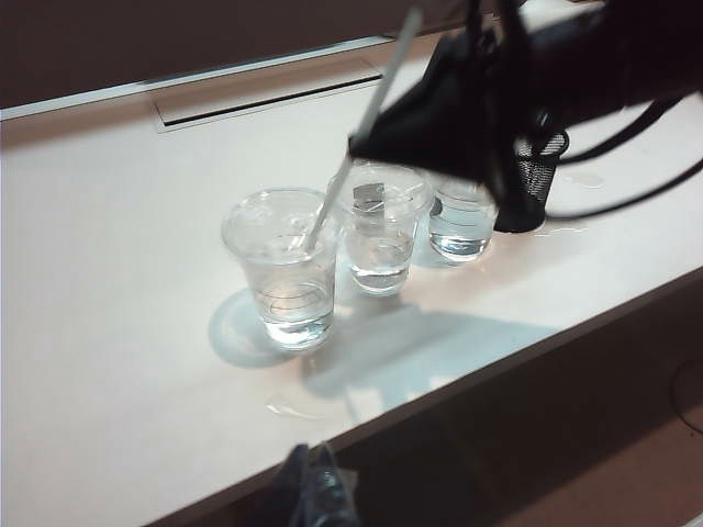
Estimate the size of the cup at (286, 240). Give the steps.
Physical span ≈ 14.1 cm
Endpoints: (263, 191), (329, 331)
Span in pixels = √((329 − 263)² + (331 − 191)²) = 155 px
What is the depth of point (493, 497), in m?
1.097
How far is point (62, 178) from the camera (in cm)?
65.1
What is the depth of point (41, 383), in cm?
42.9
